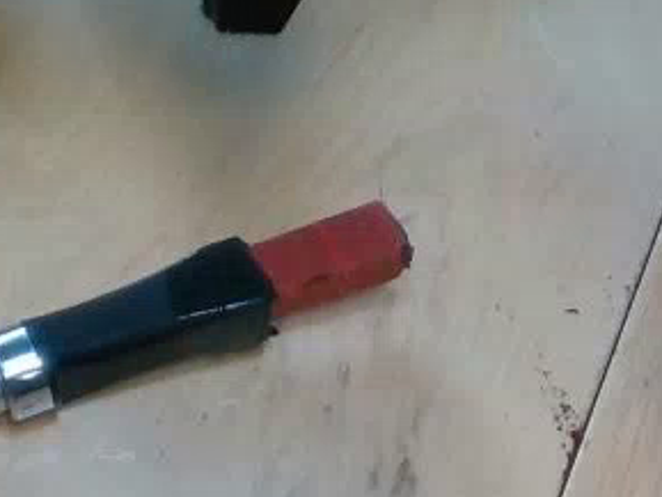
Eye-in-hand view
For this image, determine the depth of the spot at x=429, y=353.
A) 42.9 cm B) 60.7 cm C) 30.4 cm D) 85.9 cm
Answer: A) 42.9 cm
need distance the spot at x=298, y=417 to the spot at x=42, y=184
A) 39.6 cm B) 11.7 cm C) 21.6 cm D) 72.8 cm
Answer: B) 11.7 cm
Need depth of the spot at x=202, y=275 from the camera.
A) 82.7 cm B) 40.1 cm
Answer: B) 40.1 cm
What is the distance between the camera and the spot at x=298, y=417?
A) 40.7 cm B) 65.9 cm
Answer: A) 40.7 cm
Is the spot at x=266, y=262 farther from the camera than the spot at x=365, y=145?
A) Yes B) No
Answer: B) No
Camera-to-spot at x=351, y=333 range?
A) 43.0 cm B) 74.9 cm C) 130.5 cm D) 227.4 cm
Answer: A) 43.0 cm
